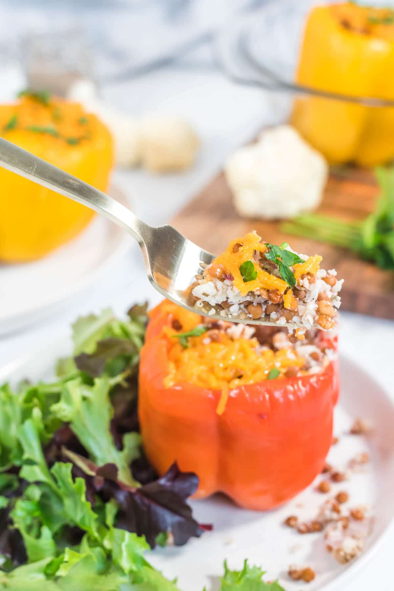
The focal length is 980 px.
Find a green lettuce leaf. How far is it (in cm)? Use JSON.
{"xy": [97, 424], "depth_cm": 43.1}
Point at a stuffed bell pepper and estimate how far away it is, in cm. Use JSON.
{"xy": [236, 404], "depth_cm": 40.1}
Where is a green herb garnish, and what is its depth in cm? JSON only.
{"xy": [283, 260], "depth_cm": 37.8}
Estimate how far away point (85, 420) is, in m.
0.43
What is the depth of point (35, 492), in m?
0.41
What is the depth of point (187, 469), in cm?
42.8
